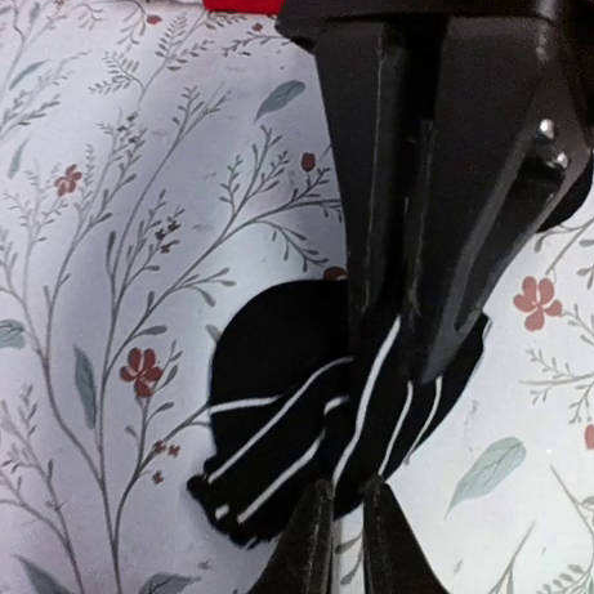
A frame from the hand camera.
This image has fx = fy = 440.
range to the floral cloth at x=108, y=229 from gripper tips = 12.2 centimeters
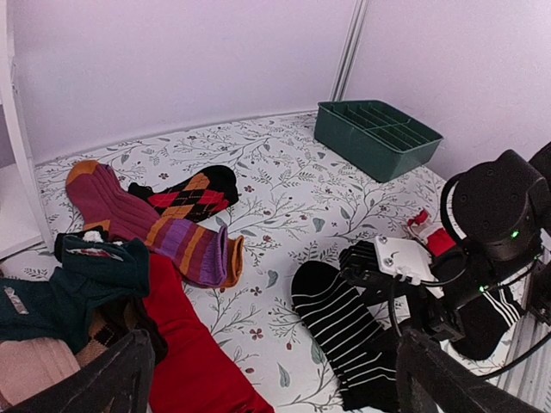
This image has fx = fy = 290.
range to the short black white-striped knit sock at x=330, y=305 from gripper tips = 23.7 centimeters
